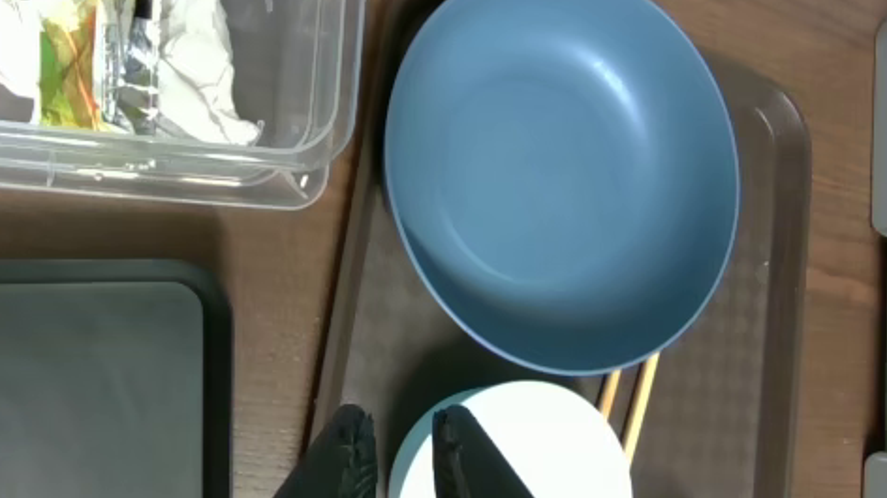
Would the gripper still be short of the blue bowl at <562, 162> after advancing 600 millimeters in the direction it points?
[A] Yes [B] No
[B] No
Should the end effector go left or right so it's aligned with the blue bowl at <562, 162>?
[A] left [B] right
[B] right
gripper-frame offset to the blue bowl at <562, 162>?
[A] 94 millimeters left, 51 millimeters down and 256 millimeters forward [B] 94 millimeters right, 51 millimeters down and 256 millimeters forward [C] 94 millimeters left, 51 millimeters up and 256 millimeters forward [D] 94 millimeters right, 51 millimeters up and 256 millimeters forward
[B] 94 millimeters right, 51 millimeters down and 256 millimeters forward
